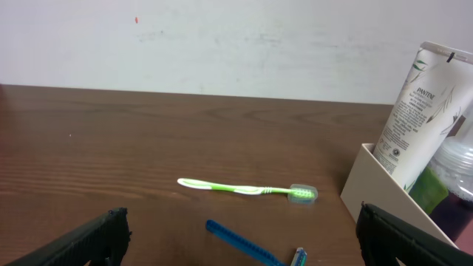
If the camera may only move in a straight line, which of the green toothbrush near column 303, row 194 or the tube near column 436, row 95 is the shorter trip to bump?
the tube

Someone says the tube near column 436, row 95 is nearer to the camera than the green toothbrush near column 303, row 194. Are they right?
yes

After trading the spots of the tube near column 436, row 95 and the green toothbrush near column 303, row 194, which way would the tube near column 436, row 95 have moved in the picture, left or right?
left

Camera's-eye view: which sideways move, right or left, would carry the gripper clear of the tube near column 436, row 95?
left

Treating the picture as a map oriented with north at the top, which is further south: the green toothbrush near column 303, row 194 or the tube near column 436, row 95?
the green toothbrush

